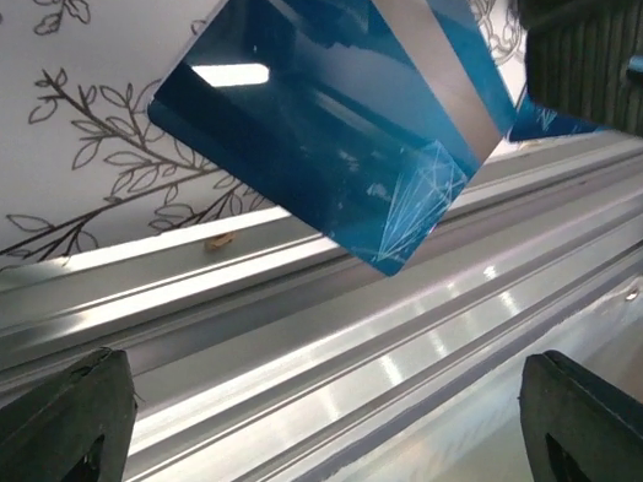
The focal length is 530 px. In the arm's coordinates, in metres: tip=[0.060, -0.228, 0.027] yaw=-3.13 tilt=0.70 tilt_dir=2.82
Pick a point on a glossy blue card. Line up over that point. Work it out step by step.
Glossy blue card: at (296, 96)
Where the gripper would land: (257, 300)
Offset right in the picture ≈ 0.012 m
Offset up in the picture ≈ 0.043 m
Picture right, in the arm's axes = (cos(yaw), sin(yaw)) = (cos(-3.13), sin(-3.13)) = (-1.000, -0.012)
Picture up, in the arm's axes = (-sin(yaw), cos(yaw)) = (0.012, -1.000)
Move = offset right * picture right + offset up * picture up = 0.012 * (-1.000, -0.012) + 0.043 * (0.012, -1.000) = (-0.011, -0.043) m
Goal = tip + move = (0.060, -0.228) + (-0.011, -0.043) = (0.049, -0.271) m
Length of the move = sqrt((-0.011)^2 + (-0.043)^2) = 0.044 m
Lined up to begin with (within 0.02 m)? 0.044 >= 0.02, so no
